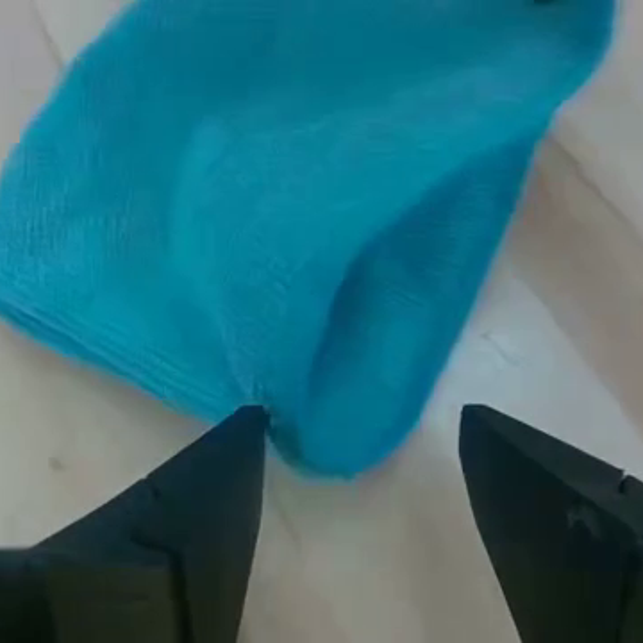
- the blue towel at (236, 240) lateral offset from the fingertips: 0.03 m left
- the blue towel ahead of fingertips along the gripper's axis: 0.05 m
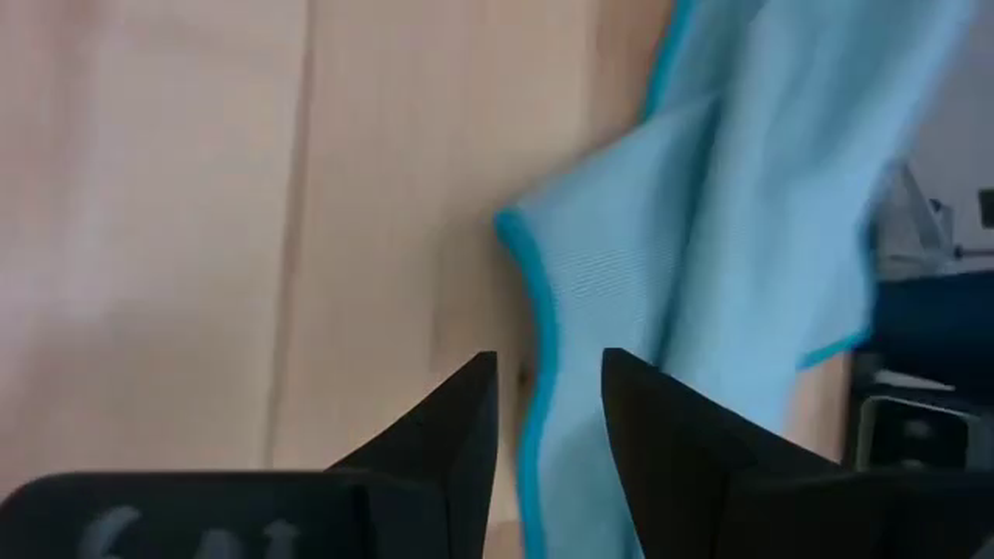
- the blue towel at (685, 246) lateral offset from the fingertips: 0.06 m right
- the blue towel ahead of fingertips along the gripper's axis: 0.09 m
